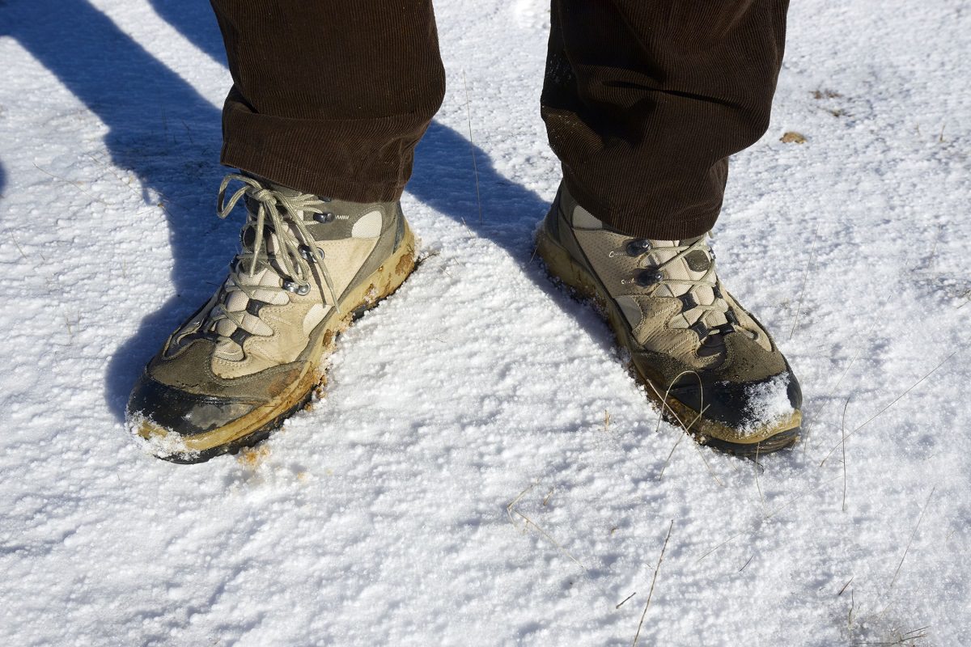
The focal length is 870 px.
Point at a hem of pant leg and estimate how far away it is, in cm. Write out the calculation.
Position in the image: (307, 175)
Opposite edges: (222, 154), (398, 199)
Size in pixels = sqrt((398 - 222)**2 + (199 - 154)**2) = 182 px
Physical size ~ 13.4 cm
Distance = focal length * physical size / size in pixels = 870 * 13.4 / 182 = 64.1 cm
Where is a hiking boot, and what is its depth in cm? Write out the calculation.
Position in the image: (268, 319)
Opposite edges: (155, 453), (373, 203)
Size in pixels = sqrt((373 - 155)**2 + (453 - 203)**2) = 332 px
Physical size ~ 26.5 cm
Distance = focal length * physical size / size in pixels = 870 * 26.5 / 332 = 69.4 cm
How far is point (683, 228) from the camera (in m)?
0.69
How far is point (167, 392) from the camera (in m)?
0.66
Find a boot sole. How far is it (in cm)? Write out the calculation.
Position in the image: (302, 384)
Opposite edges: (171, 462), (414, 260)
Size in pixels = sqrt((414 - 171)**2 + (462 - 260)**2) = 316 px
Physical size ~ 25.5 cm
Distance = focal length * physical size / size in pixels = 870 * 25.5 / 316 = 70.2 cm
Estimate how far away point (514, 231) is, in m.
0.91
